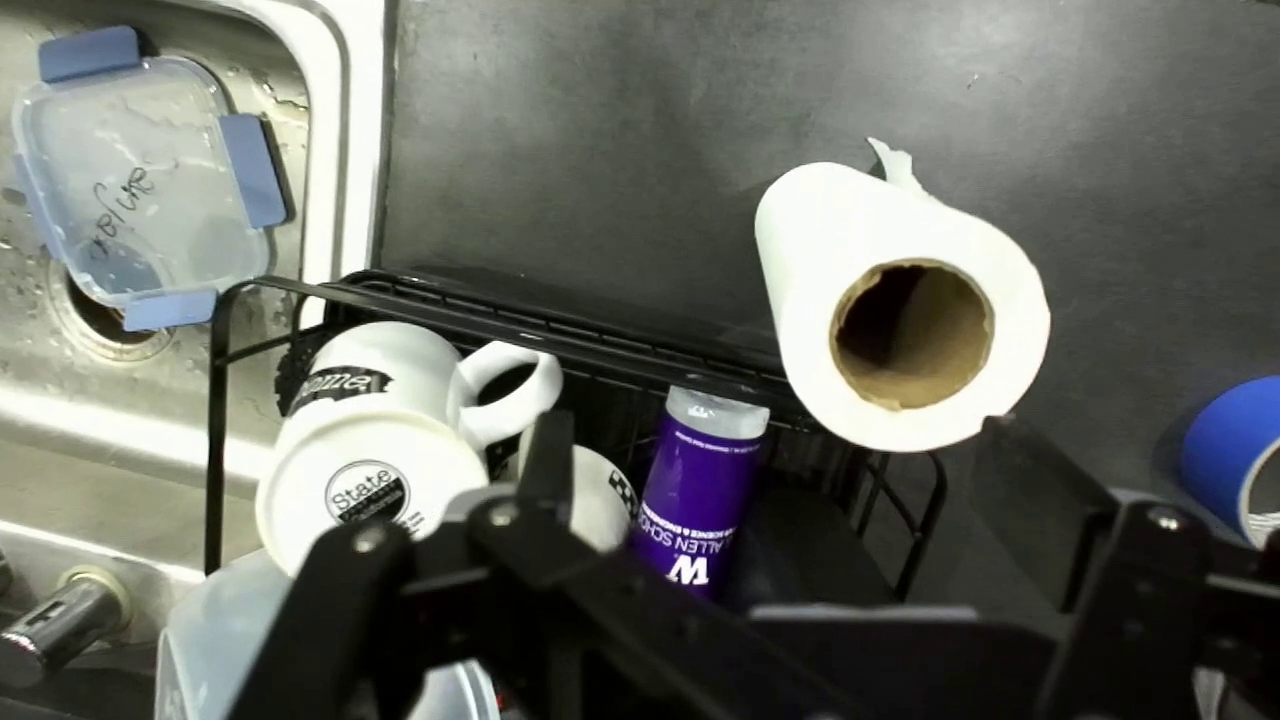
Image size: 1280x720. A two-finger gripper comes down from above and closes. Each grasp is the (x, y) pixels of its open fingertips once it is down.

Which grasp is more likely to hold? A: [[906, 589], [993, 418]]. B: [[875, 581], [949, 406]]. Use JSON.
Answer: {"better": "B", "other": "slips"}

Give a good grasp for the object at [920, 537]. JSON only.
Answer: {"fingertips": [[873, 488], [955, 481]]}

